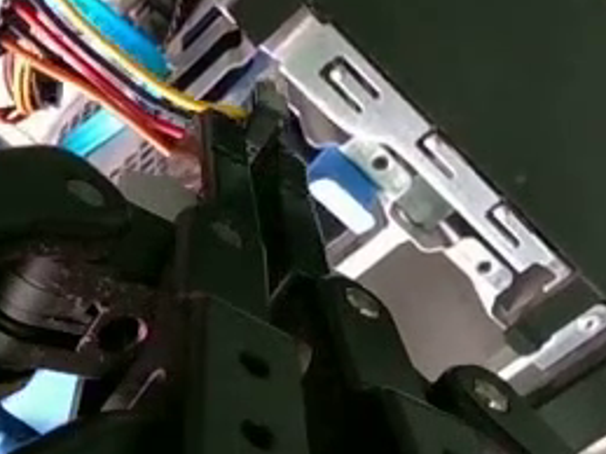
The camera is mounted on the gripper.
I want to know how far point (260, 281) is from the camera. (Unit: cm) Looks like 11.5 centimetres.
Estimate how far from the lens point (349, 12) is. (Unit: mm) Point (349, 12) sits about 162 millimetres away.
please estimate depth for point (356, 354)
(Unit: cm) Somewhere near 11.8 centimetres.
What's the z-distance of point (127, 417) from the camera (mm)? 88 millimetres or so.
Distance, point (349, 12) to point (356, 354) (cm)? Roughly 6.9 centimetres in a straight line.
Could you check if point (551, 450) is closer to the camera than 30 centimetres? yes
